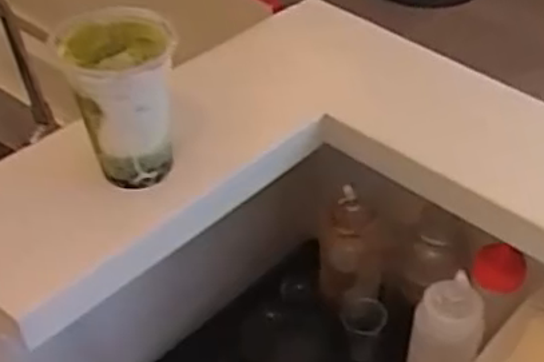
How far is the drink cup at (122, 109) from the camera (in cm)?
60.8
